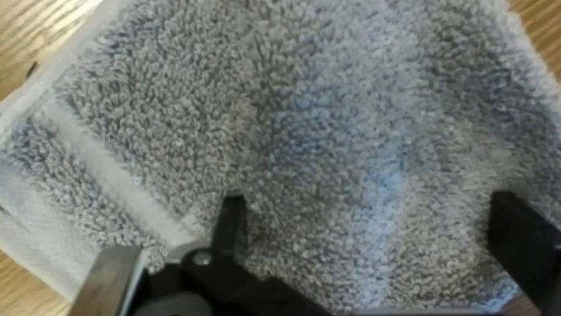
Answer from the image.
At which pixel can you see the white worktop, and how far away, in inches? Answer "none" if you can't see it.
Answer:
none
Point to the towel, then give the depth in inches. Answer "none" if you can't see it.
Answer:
(322, 77), 6 inches
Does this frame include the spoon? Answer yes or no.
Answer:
No
